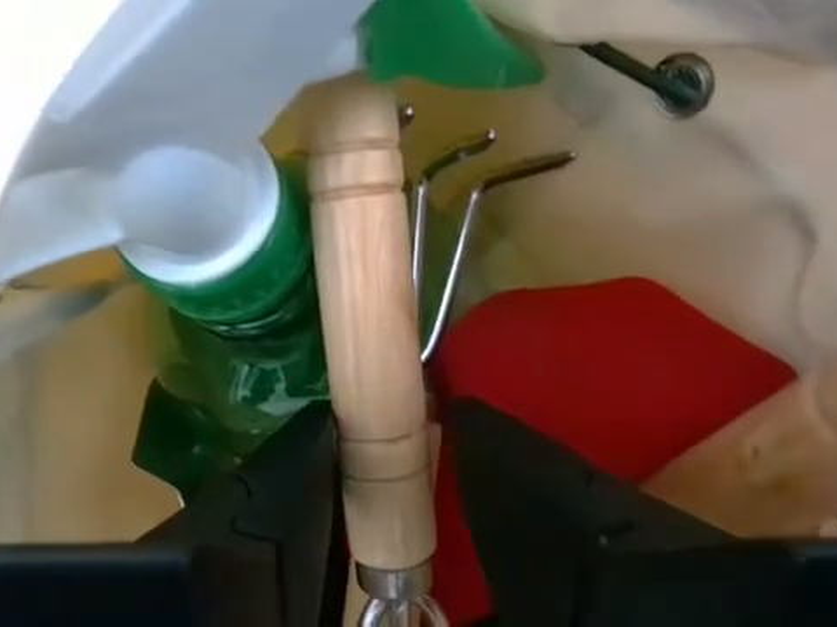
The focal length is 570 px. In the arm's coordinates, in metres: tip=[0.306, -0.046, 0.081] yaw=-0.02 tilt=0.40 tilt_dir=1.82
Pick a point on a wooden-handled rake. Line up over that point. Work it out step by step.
Wooden-handled rake: at (367, 262)
Going straight down, the gripper lands at: (388, 418)
Error right in the picture: about -0.004 m
Error up in the picture: about 0.028 m
Picture right, in the arm's axes = (cos(yaw), sin(yaw)) = (cos(-0.02), sin(-0.02)) = (1.000, -0.020)
Picture up, in the arm's axes = (-sin(yaw), cos(yaw)) = (0.020, 1.000)
Move = error right * picture right + error up * picture up = -0.004 * (1.000, -0.020) + 0.028 * (0.020, 1.000) = (-0.003, 0.028) m
Goal = tip + move = (0.306, -0.046) + (-0.003, 0.028) = (0.303, -0.018) m
Distance to move = sqrt((-0.003)^2 + 0.028^2) = 0.028 m
Already lined up (within 0.02 m)? 0.028 >= 0.02, so no
